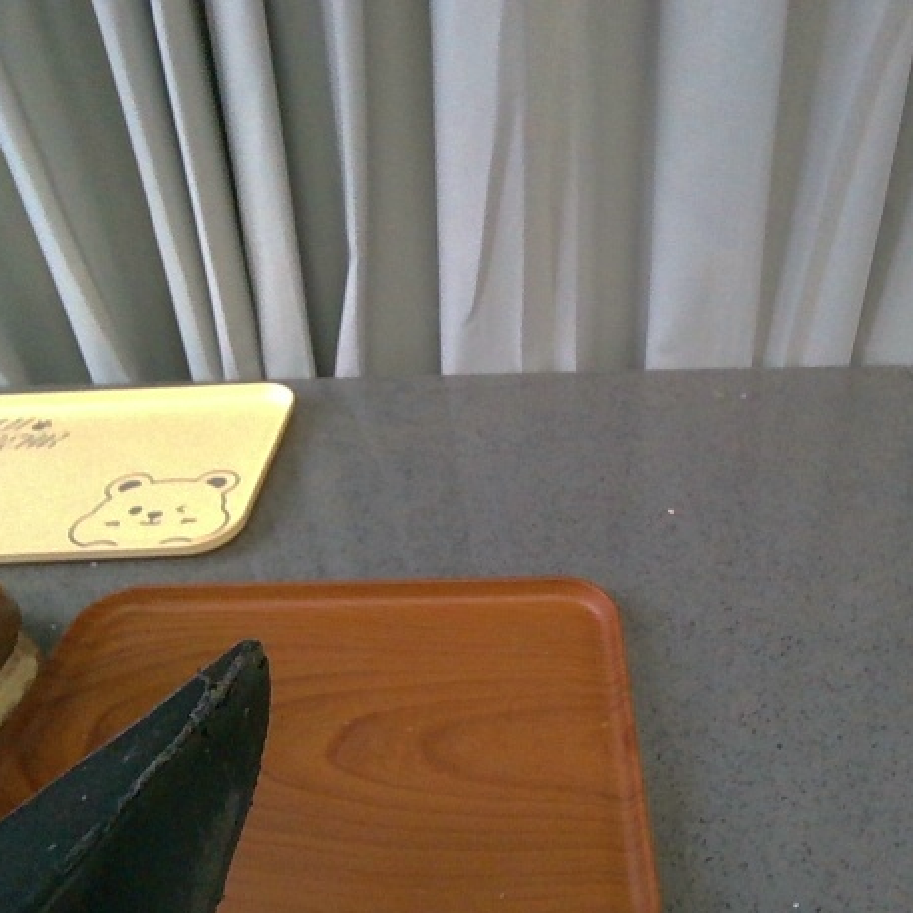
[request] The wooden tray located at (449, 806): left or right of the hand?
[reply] left
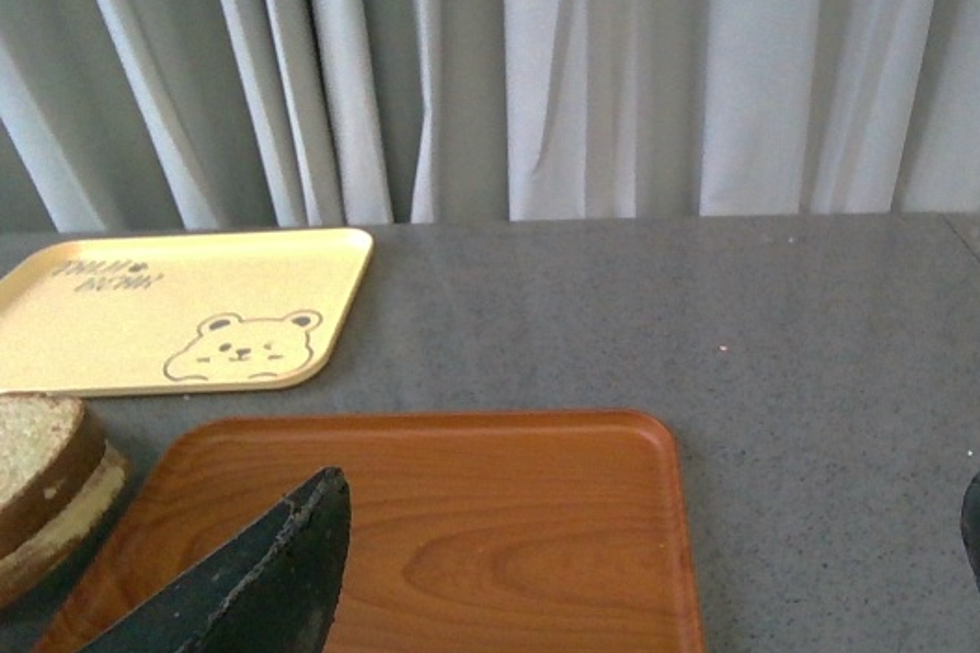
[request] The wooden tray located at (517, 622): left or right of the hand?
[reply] left
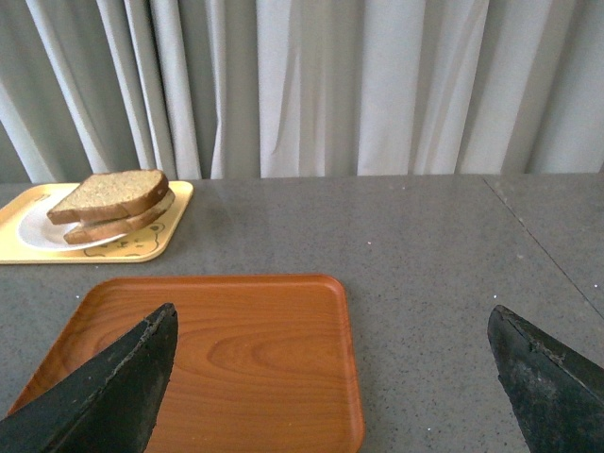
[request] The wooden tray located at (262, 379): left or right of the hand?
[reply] left
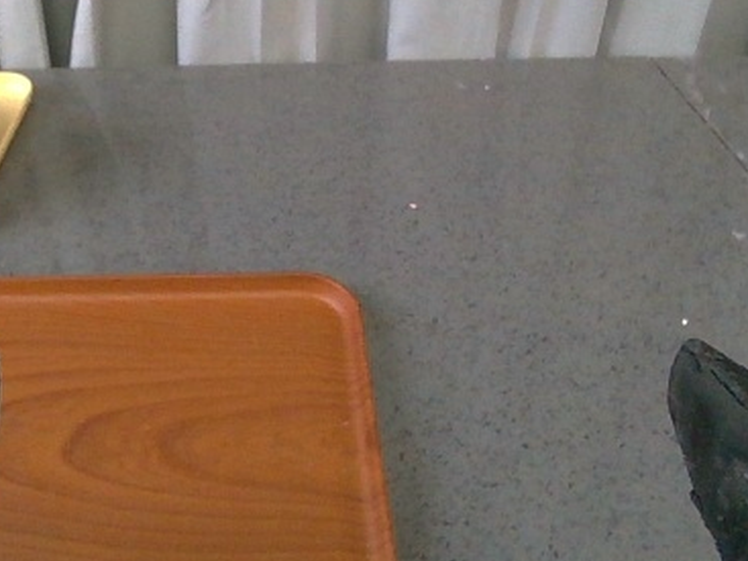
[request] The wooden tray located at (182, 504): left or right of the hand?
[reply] left
